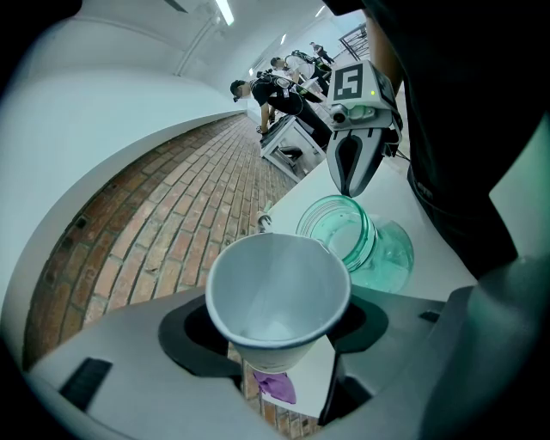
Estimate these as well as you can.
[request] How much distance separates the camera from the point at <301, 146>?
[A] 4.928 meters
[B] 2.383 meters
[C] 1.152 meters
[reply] B
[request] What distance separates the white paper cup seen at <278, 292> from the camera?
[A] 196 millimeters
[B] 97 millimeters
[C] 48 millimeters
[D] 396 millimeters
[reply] B
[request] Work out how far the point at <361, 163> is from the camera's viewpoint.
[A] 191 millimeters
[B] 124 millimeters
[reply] B
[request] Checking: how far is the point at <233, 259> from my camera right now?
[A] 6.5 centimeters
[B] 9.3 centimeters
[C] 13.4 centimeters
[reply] B
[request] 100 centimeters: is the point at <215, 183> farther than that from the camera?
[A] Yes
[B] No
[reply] B
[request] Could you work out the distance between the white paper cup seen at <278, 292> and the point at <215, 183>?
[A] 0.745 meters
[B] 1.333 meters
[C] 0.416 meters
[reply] A
